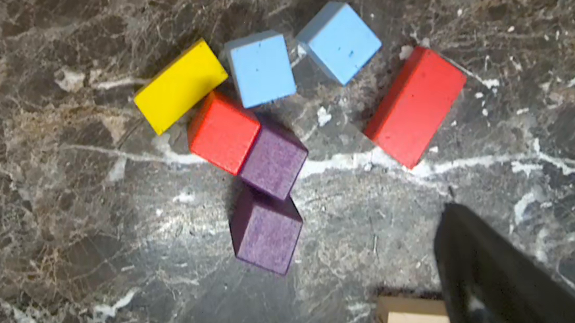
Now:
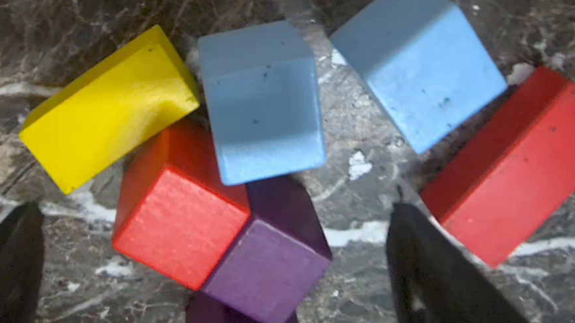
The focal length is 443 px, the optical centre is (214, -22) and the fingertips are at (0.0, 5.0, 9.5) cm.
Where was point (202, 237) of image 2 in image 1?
[235, 142]
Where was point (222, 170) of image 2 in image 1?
[243, 103]
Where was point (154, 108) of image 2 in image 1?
[204, 79]
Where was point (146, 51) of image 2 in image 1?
[198, 47]
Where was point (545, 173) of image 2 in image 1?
[425, 103]
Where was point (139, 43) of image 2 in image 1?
[193, 46]
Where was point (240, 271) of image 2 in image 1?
[258, 162]
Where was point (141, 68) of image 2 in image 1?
[195, 57]
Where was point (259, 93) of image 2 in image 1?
[258, 55]
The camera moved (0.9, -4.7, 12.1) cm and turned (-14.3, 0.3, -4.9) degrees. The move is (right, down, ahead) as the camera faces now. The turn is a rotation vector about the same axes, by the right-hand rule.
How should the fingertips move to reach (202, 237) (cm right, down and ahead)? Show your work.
In image 1: (235, 142)
Lens distortion: small
With the camera's turn undone = (235, 142) rotated by (14.3, -0.3, 4.9) degrees = (223, 26)
Disparity in y = 26 − 237 = -211 px
Pixels from centre = 26 − (-22) = 48 px
Depth = (focal length × move down − pixels from centre × move ahead) / disparity = (443 × (-4.7) − 48 × 12.1) / (-211) = (-2082.1 − 580.8) / (-211) = -2662.9 / (-211) = 12.6 cm
Right of the camera ≈ -0.3 cm
Down from the camera ≈ 6.9 cm
From the fingertips = (right, down, depth) − fingertips = (-0.3, 6.9, 12.6) − (0.0, 5.0, 9.5) = (-0.3, 1.9, 3.1) cm
Would closing now pinch that exact spot? no
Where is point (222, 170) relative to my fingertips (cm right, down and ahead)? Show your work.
In image 1: (243, 103)
Lens distortion: small
With the camera's turn undone = (243, 103) rotated by (14.3, -0.3, 4.9) degrees = (234, -9)
Disparity in y = -9 − 170 = -179 px
Pixels from centre = -9 − (-22) = 13 px
Depth = (focal length × move down − pixels from centre × move ahead) / disparity = (443 × (-4.7) − 13 × 12.1) / (-179) = (-2082.1 − 157.3) / (-179) = -2239.4 / (-179) = 12.5 cm
Right of the camera ≈ 0.2 cm
Down from the camera ≈ 5.1 cm
From the fingertips = (right, down, depth) − fingertips = (0.2, 5.1, 12.5) − (0.0, 5.0, 9.5) = (0.2, 0.1, 3.0) cm
Would closing now pinch that exact spot? no
